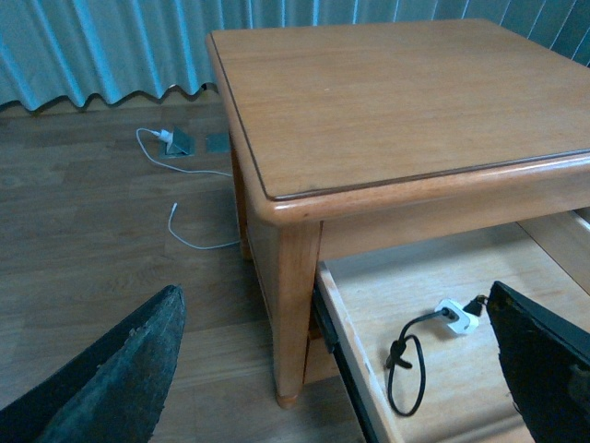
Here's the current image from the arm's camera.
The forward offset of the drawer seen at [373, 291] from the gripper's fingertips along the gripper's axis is 10.9 inches.
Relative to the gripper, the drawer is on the right.
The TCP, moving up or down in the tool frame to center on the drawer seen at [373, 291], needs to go 9.0 inches down.
